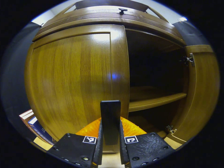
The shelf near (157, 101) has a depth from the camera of sixteen centimetres.
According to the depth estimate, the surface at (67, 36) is ten centimetres from the camera.
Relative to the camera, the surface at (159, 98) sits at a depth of eighteen centimetres.
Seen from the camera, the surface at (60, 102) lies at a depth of twelve centimetres.
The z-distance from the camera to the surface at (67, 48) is eleven centimetres.
